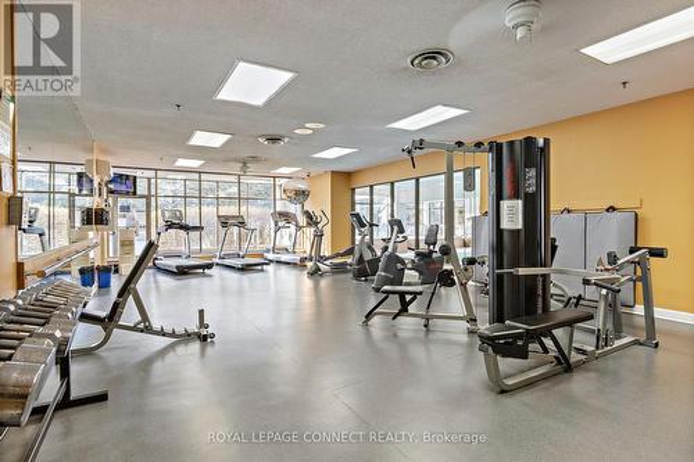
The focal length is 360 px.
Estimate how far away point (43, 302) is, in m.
1.759
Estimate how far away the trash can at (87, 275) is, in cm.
628.9
